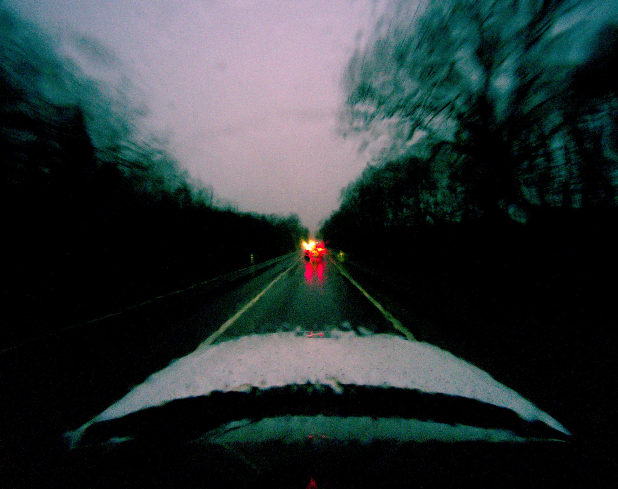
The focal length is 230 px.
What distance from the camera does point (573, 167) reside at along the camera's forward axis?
11.1 metres

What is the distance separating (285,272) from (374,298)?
7.23 m

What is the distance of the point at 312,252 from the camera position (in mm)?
22804

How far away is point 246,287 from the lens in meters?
8.61

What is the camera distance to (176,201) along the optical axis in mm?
25634

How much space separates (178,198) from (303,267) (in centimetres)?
1585

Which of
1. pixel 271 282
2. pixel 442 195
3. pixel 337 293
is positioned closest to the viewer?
pixel 337 293

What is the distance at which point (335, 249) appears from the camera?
21.2m

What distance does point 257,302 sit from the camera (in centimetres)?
657

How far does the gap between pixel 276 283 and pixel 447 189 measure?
1345cm

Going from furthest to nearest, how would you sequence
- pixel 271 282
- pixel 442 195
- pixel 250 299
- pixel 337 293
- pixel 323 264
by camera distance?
pixel 323 264 → pixel 442 195 → pixel 271 282 → pixel 337 293 → pixel 250 299

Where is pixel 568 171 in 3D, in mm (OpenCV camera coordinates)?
(12093, -3369, 10959)

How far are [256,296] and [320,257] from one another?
16125 millimetres

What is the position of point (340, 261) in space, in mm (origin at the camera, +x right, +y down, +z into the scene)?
(2434, 1684, 21056)

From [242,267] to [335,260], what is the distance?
26.6 feet

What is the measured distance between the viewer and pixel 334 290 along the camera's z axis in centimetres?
759

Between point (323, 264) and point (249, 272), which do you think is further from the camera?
point (323, 264)

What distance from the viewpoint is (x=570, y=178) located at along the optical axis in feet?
34.3

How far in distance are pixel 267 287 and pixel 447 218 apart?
14.7 m

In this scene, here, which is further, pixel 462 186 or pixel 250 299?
pixel 462 186

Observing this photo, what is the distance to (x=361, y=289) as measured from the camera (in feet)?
25.7

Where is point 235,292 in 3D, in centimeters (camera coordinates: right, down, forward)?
(-268, 168, 799)

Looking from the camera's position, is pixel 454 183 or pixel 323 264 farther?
pixel 323 264
